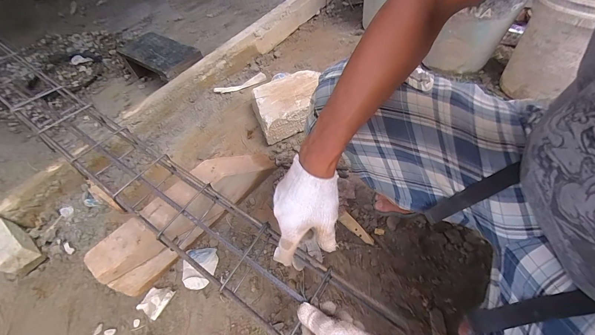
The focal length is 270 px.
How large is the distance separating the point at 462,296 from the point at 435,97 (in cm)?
45.8

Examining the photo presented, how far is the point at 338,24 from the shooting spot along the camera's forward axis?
1335 millimetres

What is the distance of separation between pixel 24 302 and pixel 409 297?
879 millimetres

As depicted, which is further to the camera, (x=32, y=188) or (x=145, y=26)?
(x=145, y=26)

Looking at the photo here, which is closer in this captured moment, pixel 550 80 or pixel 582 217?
pixel 582 217

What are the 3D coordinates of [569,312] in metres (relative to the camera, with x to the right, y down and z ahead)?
(0.308, 0.164, 0.306)

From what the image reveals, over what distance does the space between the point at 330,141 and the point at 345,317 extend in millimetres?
264

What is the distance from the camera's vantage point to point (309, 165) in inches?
13.64

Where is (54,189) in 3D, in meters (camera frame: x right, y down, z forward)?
(-0.644, 0.060, 0.717)

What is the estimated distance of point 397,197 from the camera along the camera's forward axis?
1.386ft

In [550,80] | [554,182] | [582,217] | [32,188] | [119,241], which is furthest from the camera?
[550,80]

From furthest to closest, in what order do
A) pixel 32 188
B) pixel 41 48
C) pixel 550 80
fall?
pixel 41 48 > pixel 550 80 > pixel 32 188

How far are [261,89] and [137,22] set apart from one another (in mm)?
1237

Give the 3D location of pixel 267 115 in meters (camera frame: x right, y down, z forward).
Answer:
(-0.093, -0.159, 0.832)

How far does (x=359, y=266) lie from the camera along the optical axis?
648 millimetres

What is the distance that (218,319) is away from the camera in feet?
1.958

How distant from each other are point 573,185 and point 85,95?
5.228 feet

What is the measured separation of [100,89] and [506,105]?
1.515m

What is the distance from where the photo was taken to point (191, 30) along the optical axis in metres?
1.520

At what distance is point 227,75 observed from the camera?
1.049 meters

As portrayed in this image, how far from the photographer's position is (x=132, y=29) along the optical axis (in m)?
1.549

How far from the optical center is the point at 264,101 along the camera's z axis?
2.862 ft

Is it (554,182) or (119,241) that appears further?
(119,241)
